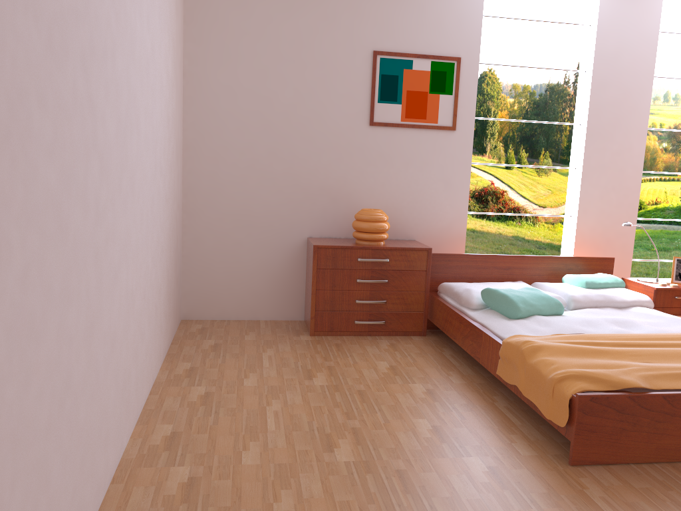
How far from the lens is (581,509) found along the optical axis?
6.68 feet

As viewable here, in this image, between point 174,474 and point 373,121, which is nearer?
point 174,474

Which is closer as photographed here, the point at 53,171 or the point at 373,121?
the point at 53,171

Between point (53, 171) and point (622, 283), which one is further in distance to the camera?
point (622, 283)

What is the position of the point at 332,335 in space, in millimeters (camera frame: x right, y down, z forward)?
(-52, 544, 4002)

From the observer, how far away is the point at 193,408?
2718 mm

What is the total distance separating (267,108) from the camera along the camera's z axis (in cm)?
411

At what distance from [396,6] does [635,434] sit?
3131 mm

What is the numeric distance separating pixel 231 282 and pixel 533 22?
4485 mm

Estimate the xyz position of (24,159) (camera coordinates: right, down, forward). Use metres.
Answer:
(-0.65, -0.20, 1.21)

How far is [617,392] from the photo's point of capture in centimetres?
239

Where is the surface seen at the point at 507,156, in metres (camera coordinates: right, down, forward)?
(1.86, -1.10, 6.57)

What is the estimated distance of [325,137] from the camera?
165 inches

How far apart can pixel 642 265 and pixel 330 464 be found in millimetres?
5608

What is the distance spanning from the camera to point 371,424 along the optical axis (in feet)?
8.67

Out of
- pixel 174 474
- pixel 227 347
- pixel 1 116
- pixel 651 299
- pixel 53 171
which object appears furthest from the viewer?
pixel 651 299

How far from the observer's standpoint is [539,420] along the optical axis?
277cm

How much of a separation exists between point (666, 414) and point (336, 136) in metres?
2.72

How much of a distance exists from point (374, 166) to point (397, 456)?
241 cm

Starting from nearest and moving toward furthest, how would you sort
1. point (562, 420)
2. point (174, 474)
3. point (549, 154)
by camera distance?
point (174, 474) → point (562, 420) → point (549, 154)

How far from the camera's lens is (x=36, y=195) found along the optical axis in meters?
1.28

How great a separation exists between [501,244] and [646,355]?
4050mm

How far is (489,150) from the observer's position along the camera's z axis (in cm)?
655
